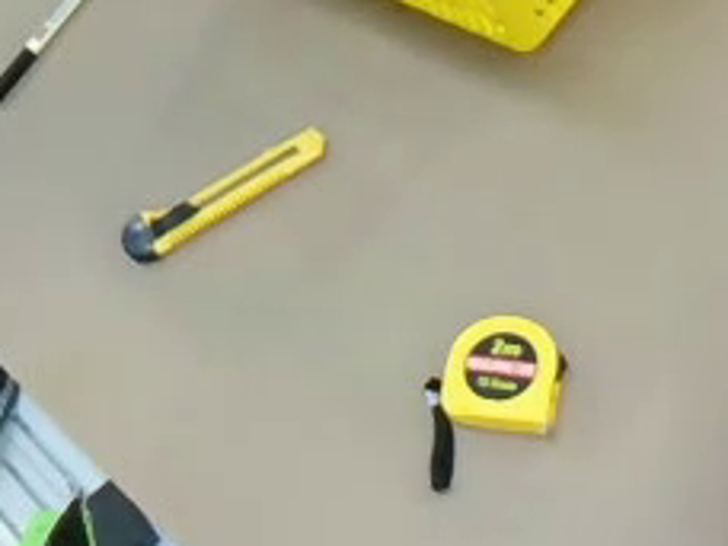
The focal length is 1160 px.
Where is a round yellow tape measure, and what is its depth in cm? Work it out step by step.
Pixel: (506, 365)
Endpoints: (435, 420), (558, 351)
Span in the image = √((558 - 435)² + (420 - 351)²) = 141 px
Real span ≈ 7.4 cm
Depth = focal length × real span / span in the image = 1160 × 7.4 / 141 = 60.9 cm
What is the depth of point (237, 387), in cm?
65.2
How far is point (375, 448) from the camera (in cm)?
60.5
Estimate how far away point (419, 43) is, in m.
0.756
